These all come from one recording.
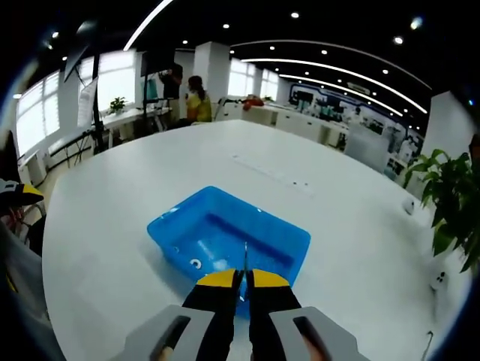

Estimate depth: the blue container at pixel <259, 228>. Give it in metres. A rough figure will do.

~0.21 m

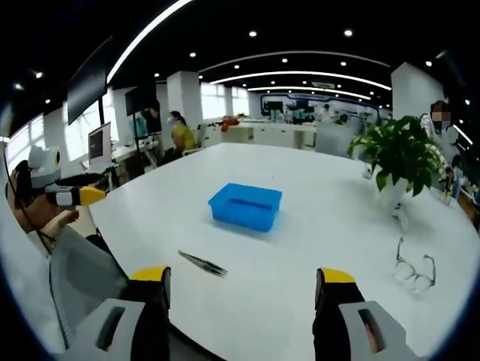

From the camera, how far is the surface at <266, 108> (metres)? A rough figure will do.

~5.22 m

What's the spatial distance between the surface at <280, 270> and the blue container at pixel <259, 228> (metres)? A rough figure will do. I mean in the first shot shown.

~0.07 m

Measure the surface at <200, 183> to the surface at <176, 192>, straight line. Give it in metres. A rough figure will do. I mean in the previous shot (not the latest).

~0.06 m

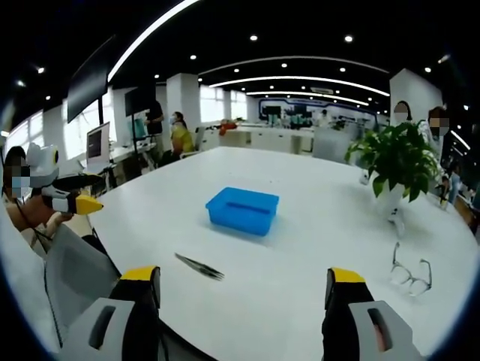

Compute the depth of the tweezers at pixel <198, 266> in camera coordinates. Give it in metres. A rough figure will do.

~0.28 m

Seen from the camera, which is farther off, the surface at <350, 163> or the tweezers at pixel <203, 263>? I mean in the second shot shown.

The surface at <350, 163>

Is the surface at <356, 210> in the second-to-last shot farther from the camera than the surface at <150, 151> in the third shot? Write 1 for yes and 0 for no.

0

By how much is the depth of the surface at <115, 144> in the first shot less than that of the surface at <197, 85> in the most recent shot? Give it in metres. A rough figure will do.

1.99 m

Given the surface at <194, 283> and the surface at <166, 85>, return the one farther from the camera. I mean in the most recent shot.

The surface at <166, 85>

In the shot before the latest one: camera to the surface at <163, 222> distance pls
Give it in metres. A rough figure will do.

~0.40 m

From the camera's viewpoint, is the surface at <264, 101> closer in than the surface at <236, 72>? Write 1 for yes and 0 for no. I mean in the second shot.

0

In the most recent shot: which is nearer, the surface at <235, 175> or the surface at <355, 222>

The surface at <355, 222>

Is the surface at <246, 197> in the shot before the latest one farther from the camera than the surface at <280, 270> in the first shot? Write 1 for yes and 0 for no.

1

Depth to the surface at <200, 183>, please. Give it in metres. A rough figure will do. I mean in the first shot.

~0.34 m

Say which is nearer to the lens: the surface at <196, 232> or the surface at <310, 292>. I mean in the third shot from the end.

The surface at <310, 292>

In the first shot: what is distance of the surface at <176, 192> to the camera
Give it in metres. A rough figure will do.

~0.30 m

